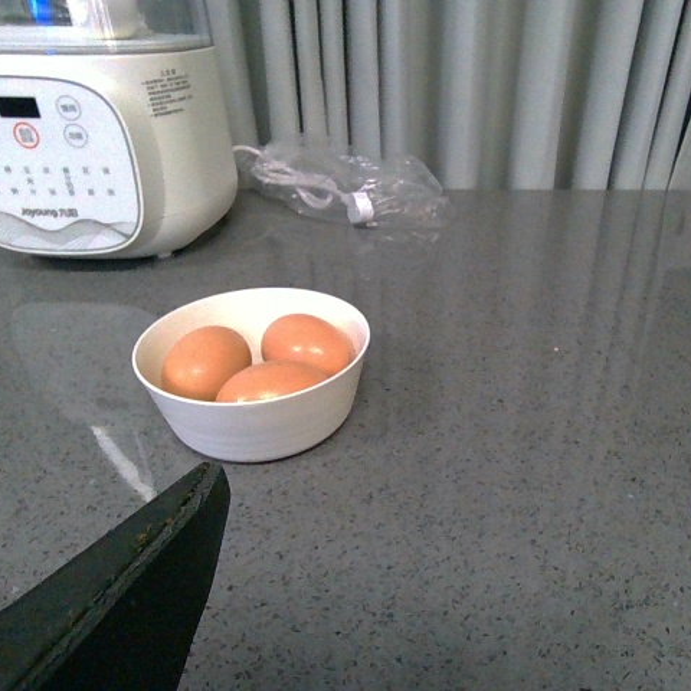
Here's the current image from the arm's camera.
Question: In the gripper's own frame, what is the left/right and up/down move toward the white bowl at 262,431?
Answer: Left 7.2 cm, down 8.9 cm

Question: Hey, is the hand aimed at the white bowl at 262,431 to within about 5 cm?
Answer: No

